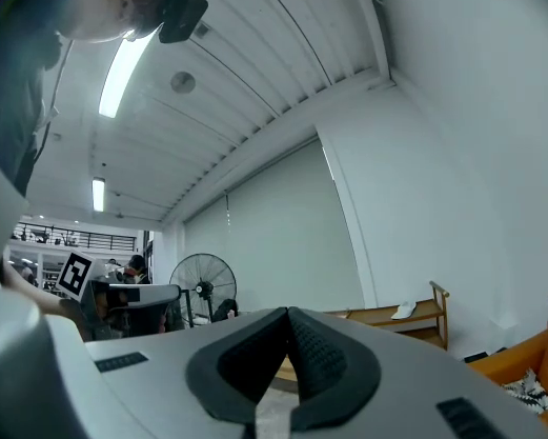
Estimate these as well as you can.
Question: Which of the surface at (296, 146) and the surface at (360, 168) is at the greater distance from the camera?
Answer: the surface at (296, 146)

Question: Which of the surface at (203, 165) and the surface at (157, 122) is at the greater distance from the camera?
Answer: the surface at (203, 165)

Question: Which of the surface at (296, 212) and the surface at (218, 183) is at the greater distance from the camera?
Answer: the surface at (218, 183)

Question: How much distance lies between the surface at (203, 165) and the surface at (248, 97), point to point?
Answer: 1.26 metres

Question: Tell me if the surface at (248, 97) is nearer to the camera than 2.8 metres. True or false?
Answer: true

Question: Judging from the image, how far is the surface at (157, 122) from the surface at (296, 212)?
Answer: 1.90 metres

Question: How far off is the surface at (218, 183) from the surface at (360, 168)?
Answer: 1.93 metres

